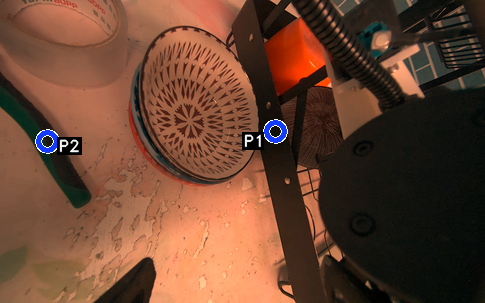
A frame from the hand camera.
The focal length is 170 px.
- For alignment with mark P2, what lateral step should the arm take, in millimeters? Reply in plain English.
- Should be 145 mm to the left.
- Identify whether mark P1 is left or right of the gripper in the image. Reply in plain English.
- Confirmed: right.
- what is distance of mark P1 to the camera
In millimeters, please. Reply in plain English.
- It's roughly 220 mm from the lens.
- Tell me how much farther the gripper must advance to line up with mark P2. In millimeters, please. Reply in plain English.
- Something like 66 mm.
